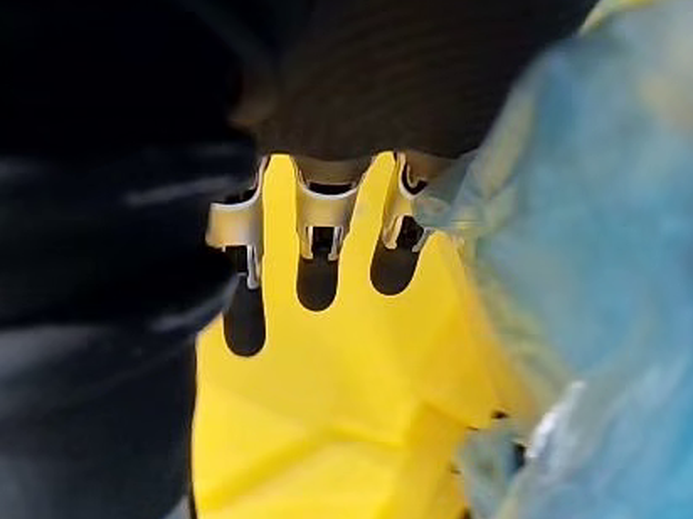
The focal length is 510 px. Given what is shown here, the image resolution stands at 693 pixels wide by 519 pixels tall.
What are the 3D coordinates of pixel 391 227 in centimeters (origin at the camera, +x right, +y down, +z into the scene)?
(1.1, -0.8, 14.1)

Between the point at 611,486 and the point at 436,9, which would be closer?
the point at 436,9

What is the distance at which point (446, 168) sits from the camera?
0.10 meters

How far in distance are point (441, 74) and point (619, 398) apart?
0.405ft

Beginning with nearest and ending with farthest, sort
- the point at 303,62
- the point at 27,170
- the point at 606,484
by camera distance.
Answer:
the point at 27,170
the point at 303,62
the point at 606,484

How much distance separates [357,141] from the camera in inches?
3.23

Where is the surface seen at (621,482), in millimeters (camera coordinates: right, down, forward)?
(82, 67, 155)

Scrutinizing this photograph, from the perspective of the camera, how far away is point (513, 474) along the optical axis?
175mm

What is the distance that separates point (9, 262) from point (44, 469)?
22 millimetres

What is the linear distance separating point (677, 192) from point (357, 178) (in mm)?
108

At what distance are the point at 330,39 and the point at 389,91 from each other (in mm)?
15

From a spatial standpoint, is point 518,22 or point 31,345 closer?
point 31,345

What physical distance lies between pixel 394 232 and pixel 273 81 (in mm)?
85

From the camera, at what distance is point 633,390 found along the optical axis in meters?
0.15

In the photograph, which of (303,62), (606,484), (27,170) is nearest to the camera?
(27,170)

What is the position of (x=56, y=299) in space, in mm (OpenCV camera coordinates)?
(-27, 4, 45)

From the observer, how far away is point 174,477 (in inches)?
2.30

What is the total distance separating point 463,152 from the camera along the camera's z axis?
9.4 centimetres

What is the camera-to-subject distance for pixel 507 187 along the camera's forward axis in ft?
0.41

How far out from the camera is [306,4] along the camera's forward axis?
53mm

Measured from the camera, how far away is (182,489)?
61mm

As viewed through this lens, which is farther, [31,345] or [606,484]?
[606,484]

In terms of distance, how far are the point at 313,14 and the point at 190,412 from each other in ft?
0.15
